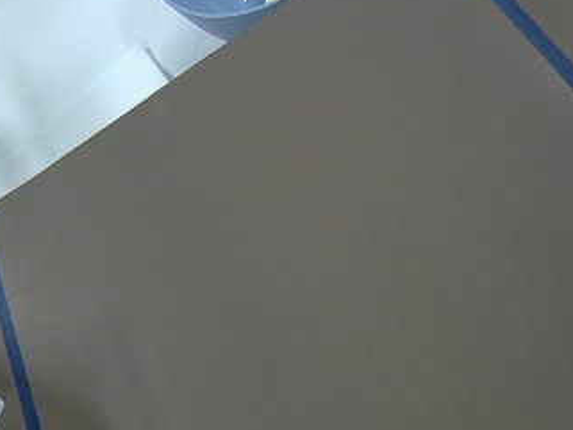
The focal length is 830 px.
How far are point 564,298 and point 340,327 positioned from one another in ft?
0.416

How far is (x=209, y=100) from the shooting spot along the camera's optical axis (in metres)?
0.598

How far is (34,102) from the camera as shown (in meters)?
0.836

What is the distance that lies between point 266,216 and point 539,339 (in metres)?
0.191

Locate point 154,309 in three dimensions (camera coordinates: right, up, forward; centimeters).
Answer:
(-8.5, -6.1, 53.8)

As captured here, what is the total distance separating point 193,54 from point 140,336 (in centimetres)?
32.9

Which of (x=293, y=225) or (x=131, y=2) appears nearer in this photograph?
(x=293, y=225)

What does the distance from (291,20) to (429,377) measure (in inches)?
11.14

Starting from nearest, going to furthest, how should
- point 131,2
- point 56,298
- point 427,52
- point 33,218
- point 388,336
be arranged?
point 388,336 < point 427,52 < point 56,298 < point 33,218 < point 131,2

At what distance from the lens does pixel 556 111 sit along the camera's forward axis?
48.3cm

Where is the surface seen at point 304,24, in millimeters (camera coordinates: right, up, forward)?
(13, 133, 593)

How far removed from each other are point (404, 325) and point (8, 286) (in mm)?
298

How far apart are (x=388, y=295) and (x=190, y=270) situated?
138mm

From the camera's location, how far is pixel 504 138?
0.489 metres

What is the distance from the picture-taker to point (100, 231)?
586mm

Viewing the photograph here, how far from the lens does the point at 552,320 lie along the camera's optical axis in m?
0.429

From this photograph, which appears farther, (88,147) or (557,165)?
(88,147)

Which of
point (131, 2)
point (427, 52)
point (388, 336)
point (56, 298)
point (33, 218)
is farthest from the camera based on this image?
point (131, 2)

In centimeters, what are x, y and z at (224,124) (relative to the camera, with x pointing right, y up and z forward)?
(-4.3, 6.3, 58.3)

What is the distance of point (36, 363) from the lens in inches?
21.98

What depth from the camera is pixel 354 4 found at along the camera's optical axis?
1.908ft

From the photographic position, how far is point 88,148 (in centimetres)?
62.6
